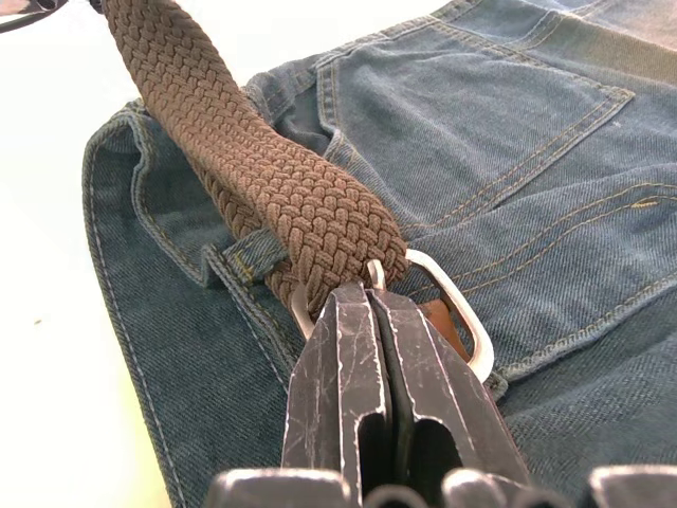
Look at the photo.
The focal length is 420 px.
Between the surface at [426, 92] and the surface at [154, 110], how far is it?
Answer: roughly 15.6 centimetres
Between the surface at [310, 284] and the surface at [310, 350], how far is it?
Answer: roughly 4.1 centimetres
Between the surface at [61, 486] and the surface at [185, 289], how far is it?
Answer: roughly 6.6 centimetres
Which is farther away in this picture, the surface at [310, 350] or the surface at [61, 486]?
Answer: The surface at [61, 486] lies farther out.
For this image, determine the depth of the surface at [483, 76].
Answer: Looks like 24.8 centimetres.
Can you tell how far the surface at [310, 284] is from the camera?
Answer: 11.1 centimetres or so.
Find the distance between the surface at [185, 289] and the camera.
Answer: Close to 14.8 centimetres.
